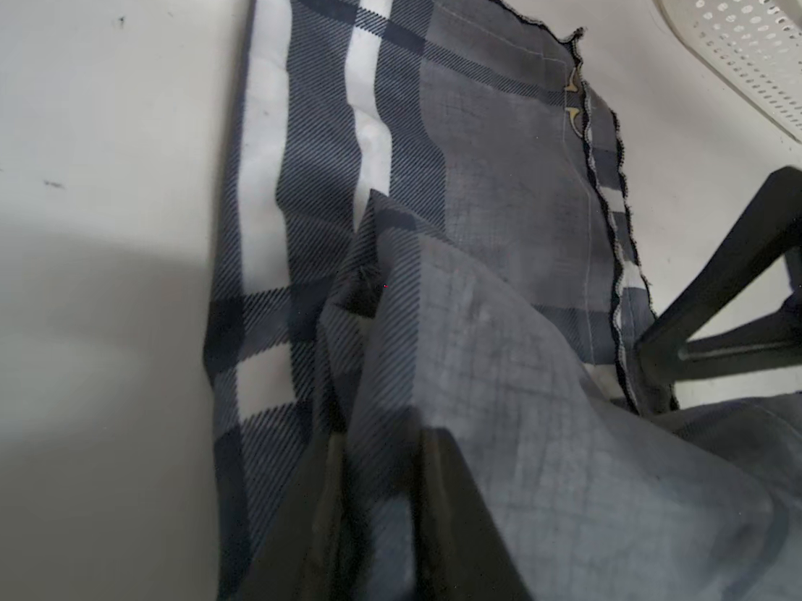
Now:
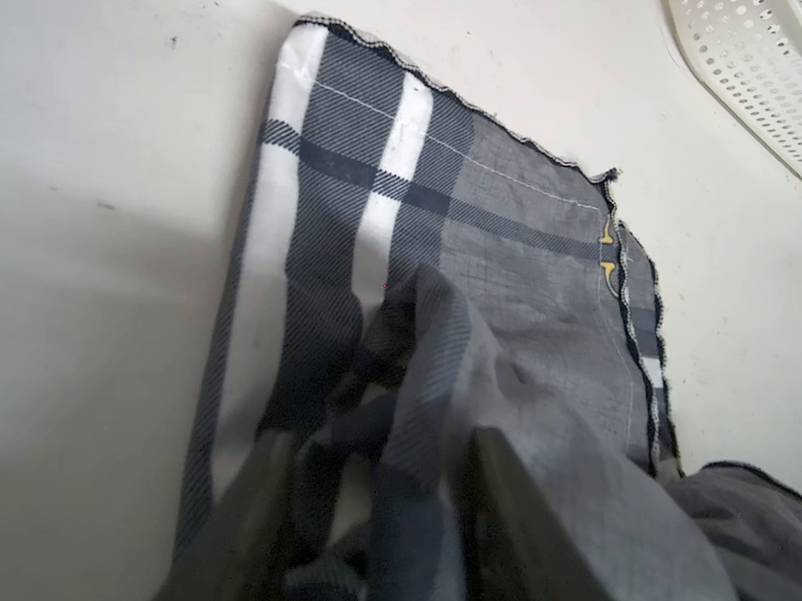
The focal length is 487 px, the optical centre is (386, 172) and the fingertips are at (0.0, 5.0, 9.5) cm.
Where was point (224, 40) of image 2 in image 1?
[177, 17]
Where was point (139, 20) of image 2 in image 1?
[88, 2]
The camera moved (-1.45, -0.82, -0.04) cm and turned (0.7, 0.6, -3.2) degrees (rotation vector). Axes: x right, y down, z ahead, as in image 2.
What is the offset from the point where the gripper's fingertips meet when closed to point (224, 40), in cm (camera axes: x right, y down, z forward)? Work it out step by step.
Same point in image 1: (177, 17)
Lens distortion: small
Without the rotation = (177, 17) rotated by (-0.7, -0.6, 3.2) degrees = (181, 11)
Shift in x = 181 - 224 = -43 px
Pixels from centre = 181 - 386 = -205 px
Depth = (focal length * move right - pixels from centre * move ahead) / shift = (487 * (-1.45) - (-205) * (-0.04)) / (-43) = (-706.15 - 8.2) / (-43) = -714.35 / (-43) = 16.6 cm
Right of the camera: about -5.5 cm
Down from the camera: about -4.2 cm
From the fingertips = (right, down, depth) - fingertips = (-5.5, -4.2, 16.6) - (0.0, 5.0, 9.5) = (-5.5, -9.2, 7.1) cm
Is that point where the fingertips would close? no
